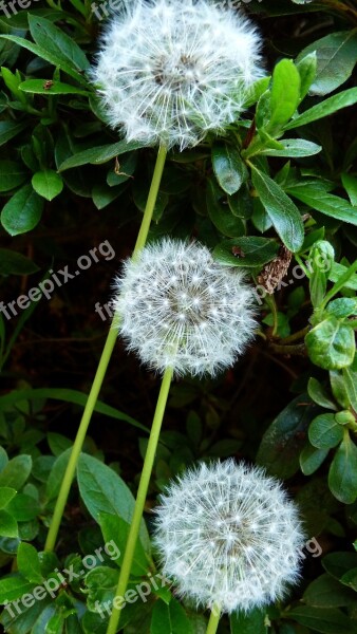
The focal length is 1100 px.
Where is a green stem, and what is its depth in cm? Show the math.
Position in the image: (101, 366)
Opposite edges: (48, 549), (165, 150)
Apparent span = sqrt((165 - 48)^2 + (549 - 150)^2) = 416 px
Real span: about 12.1 cm
Depth = focal length * real span / apparent span = 1100 * 12.1 / 416 = 32.0 cm
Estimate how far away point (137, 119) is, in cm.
30.4
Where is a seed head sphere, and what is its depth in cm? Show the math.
Position in the image: (228, 537)
Opposite edges: (181, 477), (279, 598)
Apparent span = sqrt((279 - 181)^2 + (598 - 477)^2) = 156 px
Real span: about 4.5 cm
Depth = focal length * real span / apparent span = 1100 * 4.5 / 156 = 31.7 cm
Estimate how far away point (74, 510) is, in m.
0.38
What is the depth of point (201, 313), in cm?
31.2
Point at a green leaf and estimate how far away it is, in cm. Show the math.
Position in the image: (107, 492)
Opposite edges: (78, 460), (149, 551)
Apparent span = sqrt((149 - 78)^2 + (551 - 460)^2) = 115 px
Real span: about 3.5 cm
Depth = focal length * real span / apparent span = 1100 * 3.5 / 115 = 33.5 cm
